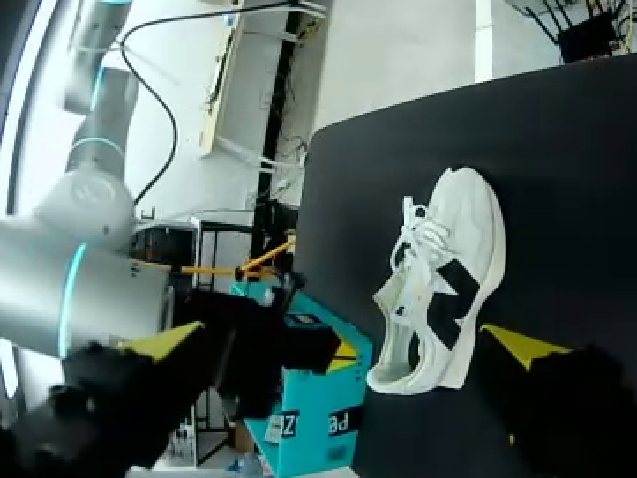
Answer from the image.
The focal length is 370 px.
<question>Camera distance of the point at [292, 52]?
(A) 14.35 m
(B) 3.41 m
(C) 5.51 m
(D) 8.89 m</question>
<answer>B</answer>
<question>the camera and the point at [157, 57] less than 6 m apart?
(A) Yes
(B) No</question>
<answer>A</answer>
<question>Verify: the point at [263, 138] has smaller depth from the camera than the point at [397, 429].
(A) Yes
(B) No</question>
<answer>B</answer>
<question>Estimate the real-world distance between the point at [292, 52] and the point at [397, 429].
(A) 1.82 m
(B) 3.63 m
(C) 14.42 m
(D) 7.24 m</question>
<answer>B</answer>
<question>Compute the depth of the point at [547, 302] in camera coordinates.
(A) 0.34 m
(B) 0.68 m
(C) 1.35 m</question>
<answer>A</answer>
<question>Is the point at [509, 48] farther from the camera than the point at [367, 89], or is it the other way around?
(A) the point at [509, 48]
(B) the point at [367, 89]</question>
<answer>B</answer>
